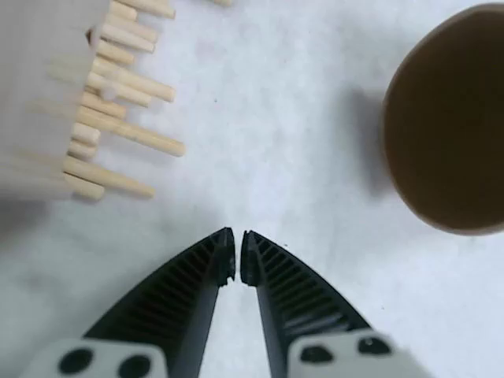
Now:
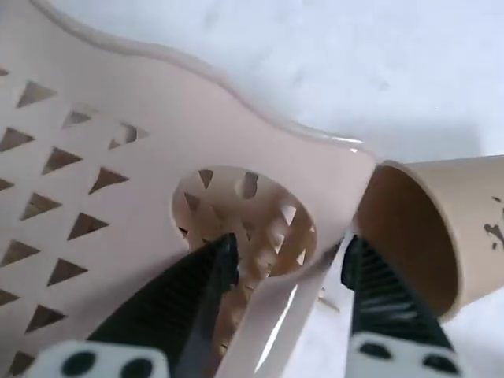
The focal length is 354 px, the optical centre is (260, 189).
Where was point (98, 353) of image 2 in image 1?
on the gripper
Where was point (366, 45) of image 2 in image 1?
out of view
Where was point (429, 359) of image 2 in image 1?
on the gripper
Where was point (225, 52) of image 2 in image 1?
out of view
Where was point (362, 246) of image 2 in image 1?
on the gripper
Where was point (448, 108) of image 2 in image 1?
out of view
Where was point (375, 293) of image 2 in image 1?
on the gripper
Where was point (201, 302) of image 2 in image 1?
on the gripper
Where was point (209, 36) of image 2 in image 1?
out of view
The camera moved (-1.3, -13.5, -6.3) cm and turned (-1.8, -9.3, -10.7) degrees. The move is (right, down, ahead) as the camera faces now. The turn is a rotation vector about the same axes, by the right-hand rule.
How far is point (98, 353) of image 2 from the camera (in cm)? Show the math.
In image 1: it moves with the camera, so can't triangulate
Estimated depth ≈ 7.4 cm
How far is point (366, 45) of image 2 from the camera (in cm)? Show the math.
In image 1: out of view, so can't triangulate
Estimated depth ≈ 19.9 cm
